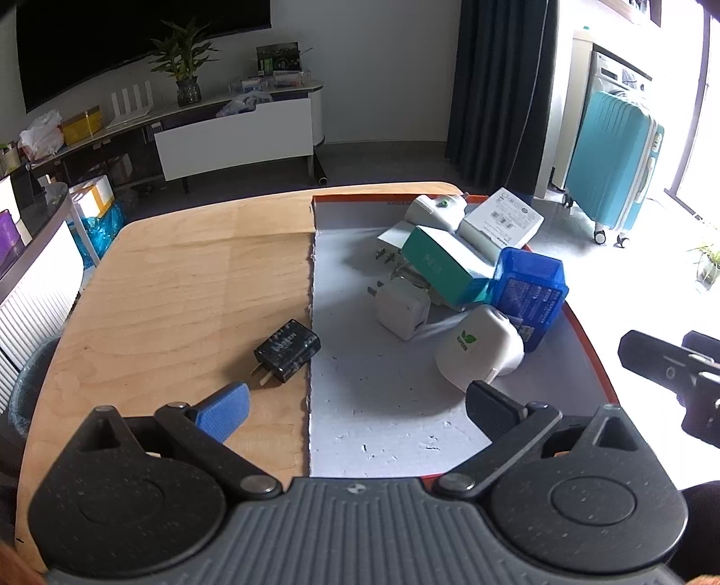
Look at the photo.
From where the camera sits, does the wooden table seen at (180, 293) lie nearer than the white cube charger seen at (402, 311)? no
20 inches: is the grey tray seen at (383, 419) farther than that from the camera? no
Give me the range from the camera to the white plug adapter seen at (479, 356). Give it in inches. Around 9.2 inches.
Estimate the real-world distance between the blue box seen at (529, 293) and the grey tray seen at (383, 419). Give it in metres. About 0.148 metres.
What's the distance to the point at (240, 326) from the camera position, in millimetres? 297 millimetres from the camera.
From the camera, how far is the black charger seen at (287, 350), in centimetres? The depth is 26.3 centimetres.
